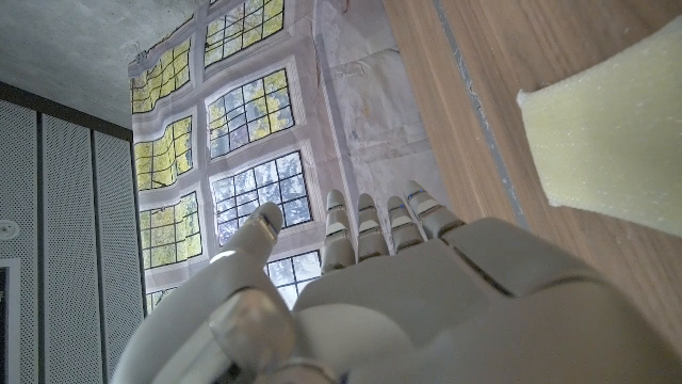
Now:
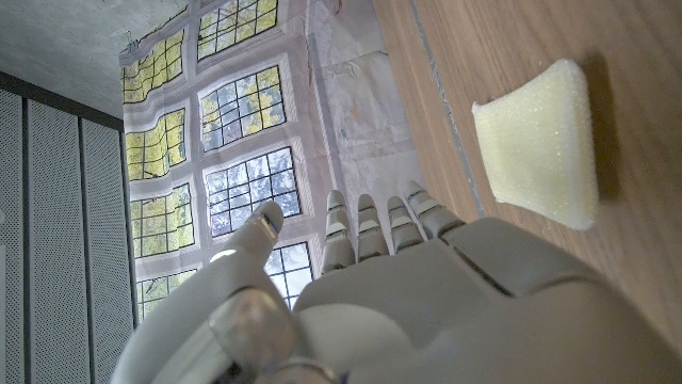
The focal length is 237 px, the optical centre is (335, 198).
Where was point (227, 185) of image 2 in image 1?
[234, 192]
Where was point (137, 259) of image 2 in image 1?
[147, 270]
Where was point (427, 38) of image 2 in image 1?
[451, 26]
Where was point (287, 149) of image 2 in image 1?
[296, 154]
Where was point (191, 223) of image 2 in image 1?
[198, 232]
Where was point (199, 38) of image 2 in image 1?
[206, 46]
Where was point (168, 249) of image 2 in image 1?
[177, 259]
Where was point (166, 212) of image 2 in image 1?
[175, 222]
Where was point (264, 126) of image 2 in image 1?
[272, 130]
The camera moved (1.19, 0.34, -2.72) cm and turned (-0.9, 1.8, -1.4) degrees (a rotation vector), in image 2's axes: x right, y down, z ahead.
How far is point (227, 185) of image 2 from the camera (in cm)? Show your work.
Same point in image 1: (234, 192)
Lens distortion: small
Without the rotation = (234, 192) rotated by (0.9, -1.8, 1.4) degrees = (225, 186)
Disparity in x = 225 − 227 = -2 px, too small to triangulate
Depth ≈ 64.7 cm
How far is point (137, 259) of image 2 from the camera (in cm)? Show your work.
Same point in image 1: (147, 270)
Lens distortion: small
Without the rotation = (147, 270) rotated by (0.9, -1.8, 1.4) degrees = (134, 263)
Disparity in y = 263 − 259 = 4 px, too small to triangulate
Depth ≈ 69.5 cm
